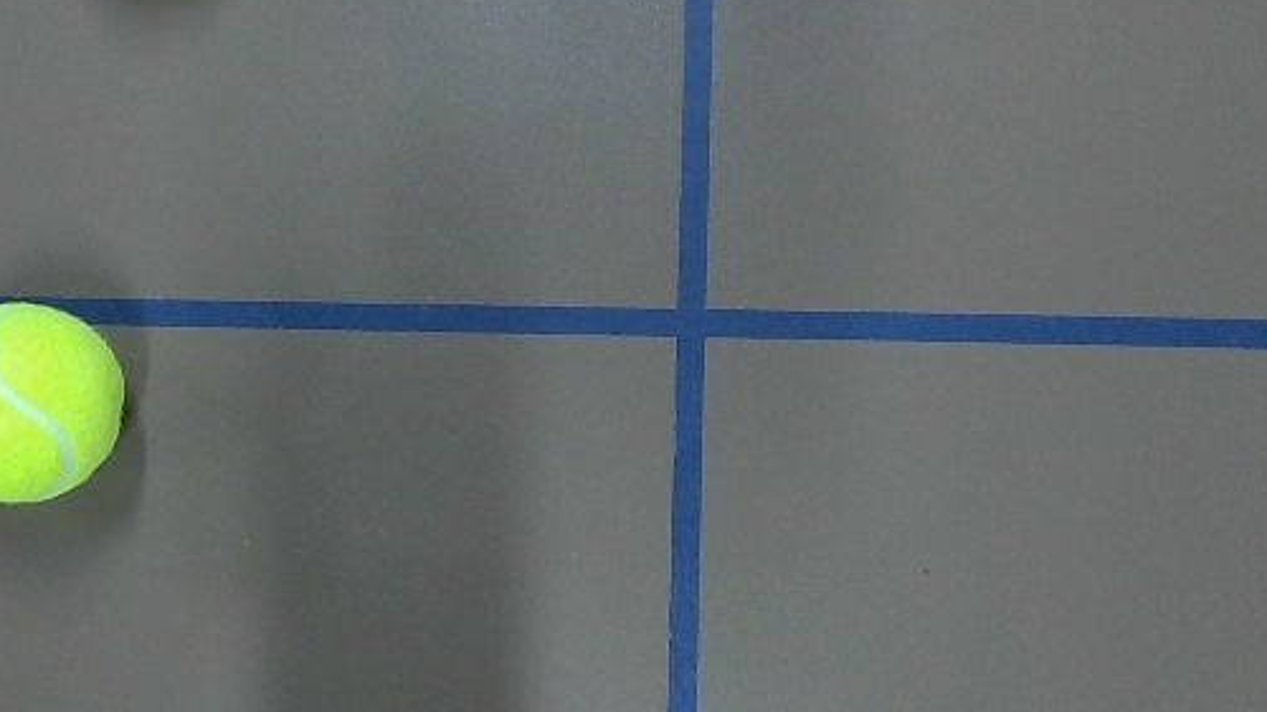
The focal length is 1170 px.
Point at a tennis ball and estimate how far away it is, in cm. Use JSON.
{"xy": [16, 394], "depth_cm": 37.0}
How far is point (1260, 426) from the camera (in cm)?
39.5
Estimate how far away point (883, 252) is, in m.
0.410
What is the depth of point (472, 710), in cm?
41.1
